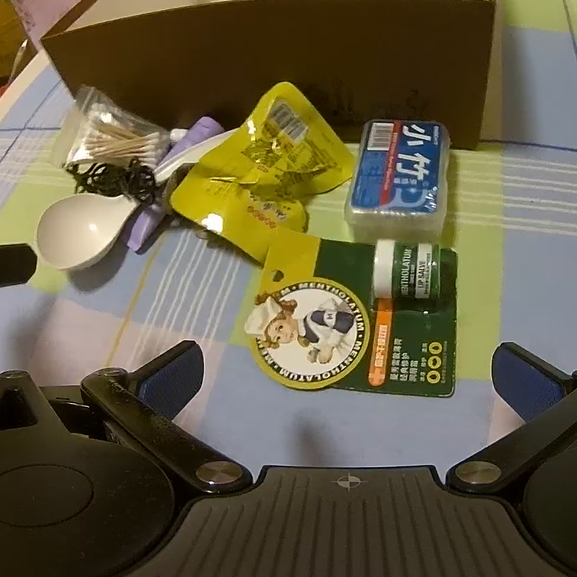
**distance camera the yellow packet
Answer in a sentence.**
In camera coordinates, the yellow packet has a depth of 262 millimeters.

**To grasp the yellow packet, what opening width is needed? Answer in a sentence.**
The breadth of the yellow packet is about 70 millimeters.

**Checking: how far is the brown box located at (x=360, y=3) from my camera right now? Answer in a sentence.**
From the lens, the brown box located at (x=360, y=3) is about 231 millimeters away.

